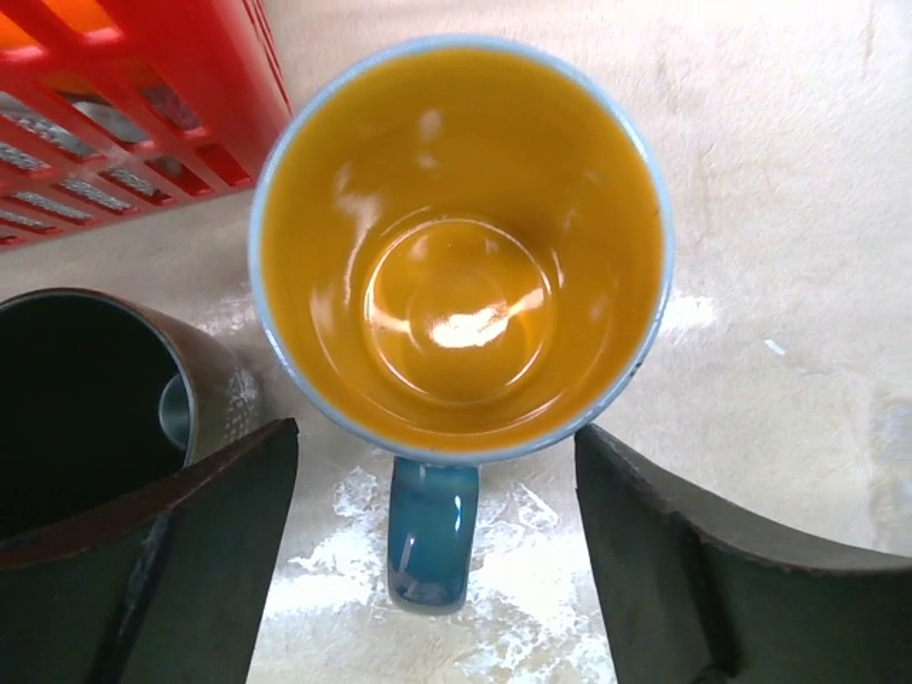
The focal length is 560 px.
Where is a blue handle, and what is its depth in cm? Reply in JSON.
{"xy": [432, 498], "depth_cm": 11.6}
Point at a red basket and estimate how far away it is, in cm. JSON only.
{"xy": [144, 106], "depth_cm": 13.4}
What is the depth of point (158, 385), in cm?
20.8
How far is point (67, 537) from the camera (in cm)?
7.5
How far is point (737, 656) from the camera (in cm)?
6.5
